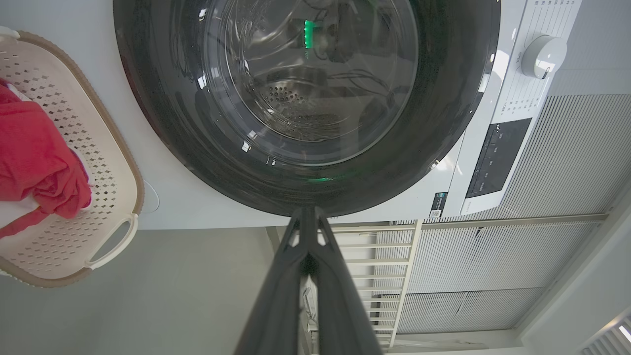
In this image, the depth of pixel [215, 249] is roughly 100 centimetres.
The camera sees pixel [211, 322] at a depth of 97 centimetres.
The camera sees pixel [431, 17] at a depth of 29 centimetres.
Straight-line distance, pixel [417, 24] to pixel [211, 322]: 117 centimetres.
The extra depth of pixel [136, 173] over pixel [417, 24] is 12 centimetres.
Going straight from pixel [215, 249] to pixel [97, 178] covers 64 centimetres.
